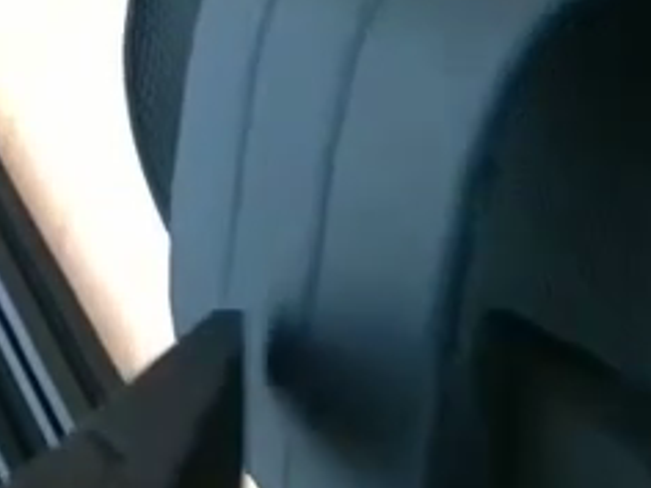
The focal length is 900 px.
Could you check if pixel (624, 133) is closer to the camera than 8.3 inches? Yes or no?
yes
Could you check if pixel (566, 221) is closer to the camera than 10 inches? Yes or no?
yes
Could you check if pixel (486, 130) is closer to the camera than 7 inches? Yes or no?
yes
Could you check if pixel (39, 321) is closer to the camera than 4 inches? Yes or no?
no
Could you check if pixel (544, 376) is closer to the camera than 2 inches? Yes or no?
no
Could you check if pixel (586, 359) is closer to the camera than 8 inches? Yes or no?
yes
